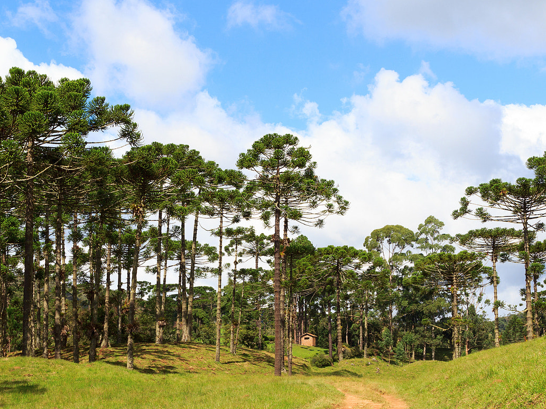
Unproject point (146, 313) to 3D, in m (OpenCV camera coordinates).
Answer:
(-15.19, 12.99, 51.32)

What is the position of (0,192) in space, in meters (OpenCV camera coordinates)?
(-17.13, -0.76, 26.66)

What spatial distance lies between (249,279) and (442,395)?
139ft

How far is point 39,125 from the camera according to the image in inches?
853

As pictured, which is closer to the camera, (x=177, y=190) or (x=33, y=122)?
(x=33, y=122)

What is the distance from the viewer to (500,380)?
40.5ft

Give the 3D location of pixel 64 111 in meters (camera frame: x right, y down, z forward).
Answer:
(-11.06, -4.91, 22.55)

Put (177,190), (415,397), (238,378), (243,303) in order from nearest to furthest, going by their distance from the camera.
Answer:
(415,397)
(238,378)
(177,190)
(243,303)

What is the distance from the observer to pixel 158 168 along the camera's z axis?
28544 millimetres

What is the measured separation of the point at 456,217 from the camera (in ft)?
133

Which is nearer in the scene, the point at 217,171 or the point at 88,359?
the point at 88,359

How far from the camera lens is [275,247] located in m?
30.2

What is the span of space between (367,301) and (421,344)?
17.5 meters

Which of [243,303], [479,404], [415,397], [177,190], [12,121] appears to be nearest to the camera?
[479,404]

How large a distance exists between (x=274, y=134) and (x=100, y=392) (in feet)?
60.5

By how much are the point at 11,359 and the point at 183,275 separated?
1921 centimetres

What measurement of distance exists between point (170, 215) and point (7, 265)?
1325cm

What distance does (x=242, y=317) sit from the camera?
2643 inches

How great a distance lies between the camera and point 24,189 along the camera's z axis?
88.2 feet

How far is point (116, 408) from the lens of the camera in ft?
52.2

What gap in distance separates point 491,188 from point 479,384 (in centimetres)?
2787

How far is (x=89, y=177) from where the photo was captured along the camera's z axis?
94.9ft
